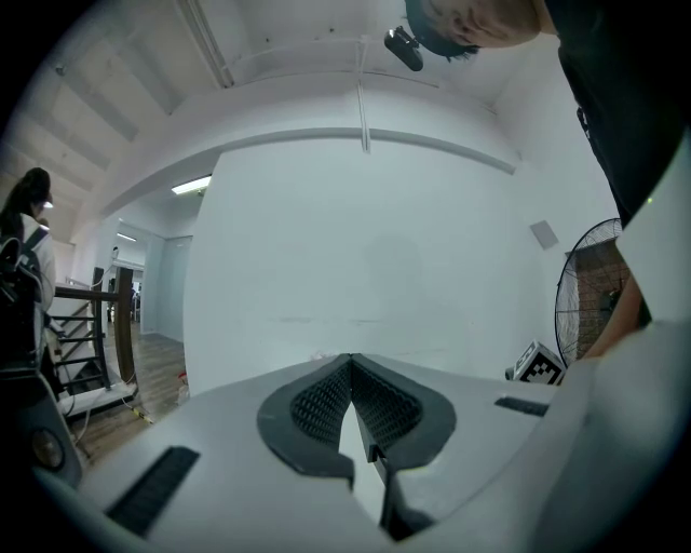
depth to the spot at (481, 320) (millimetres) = 710
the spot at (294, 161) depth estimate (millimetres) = 831
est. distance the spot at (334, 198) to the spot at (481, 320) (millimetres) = 1013
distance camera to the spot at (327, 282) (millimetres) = 729
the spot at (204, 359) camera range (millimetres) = 662
